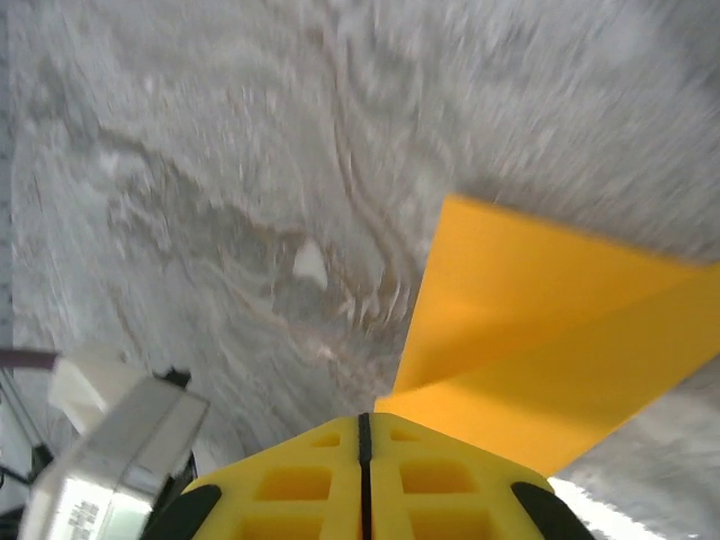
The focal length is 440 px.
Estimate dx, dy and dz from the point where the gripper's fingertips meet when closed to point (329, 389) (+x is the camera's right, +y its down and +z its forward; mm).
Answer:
(-14, 14, 88)

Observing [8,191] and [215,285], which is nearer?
[215,285]

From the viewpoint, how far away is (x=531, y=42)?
0.395 feet

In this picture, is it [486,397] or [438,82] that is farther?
[438,82]

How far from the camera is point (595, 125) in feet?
0.36

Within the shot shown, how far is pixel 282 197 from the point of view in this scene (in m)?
0.19

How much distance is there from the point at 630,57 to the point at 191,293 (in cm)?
22.8

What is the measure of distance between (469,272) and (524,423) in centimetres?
4.4

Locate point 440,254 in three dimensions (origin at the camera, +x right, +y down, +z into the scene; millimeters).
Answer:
(25, -5, 140)

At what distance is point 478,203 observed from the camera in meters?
0.13

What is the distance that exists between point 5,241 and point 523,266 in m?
0.69

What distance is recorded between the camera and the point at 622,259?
107 millimetres

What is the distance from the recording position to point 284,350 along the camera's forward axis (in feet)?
0.66

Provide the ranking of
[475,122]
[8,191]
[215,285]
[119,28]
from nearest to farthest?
[475,122] < [215,285] < [119,28] < [8,191]

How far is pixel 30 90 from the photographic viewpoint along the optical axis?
44.2 cm

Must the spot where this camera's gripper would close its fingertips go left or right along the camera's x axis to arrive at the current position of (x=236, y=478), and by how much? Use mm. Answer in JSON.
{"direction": "left", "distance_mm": 20}

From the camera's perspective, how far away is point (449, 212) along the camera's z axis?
0.454 ft

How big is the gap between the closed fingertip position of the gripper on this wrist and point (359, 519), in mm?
37

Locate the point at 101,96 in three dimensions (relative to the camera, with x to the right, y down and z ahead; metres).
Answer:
(-0.192, -0.129, 0.322)

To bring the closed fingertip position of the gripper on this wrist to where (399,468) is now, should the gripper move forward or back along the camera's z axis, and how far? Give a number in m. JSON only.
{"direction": "back", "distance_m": 0.025}

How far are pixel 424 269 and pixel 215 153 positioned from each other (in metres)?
0.14

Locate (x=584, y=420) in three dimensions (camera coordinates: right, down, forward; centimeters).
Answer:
(5.5, 3.7, 10.7)

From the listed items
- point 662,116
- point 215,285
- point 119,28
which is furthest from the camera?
point 119,28

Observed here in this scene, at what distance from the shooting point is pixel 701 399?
0.10 metres

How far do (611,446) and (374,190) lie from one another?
10.7 centimetres

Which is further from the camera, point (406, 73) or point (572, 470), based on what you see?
point (406, 73)

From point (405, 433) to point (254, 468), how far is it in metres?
0.03
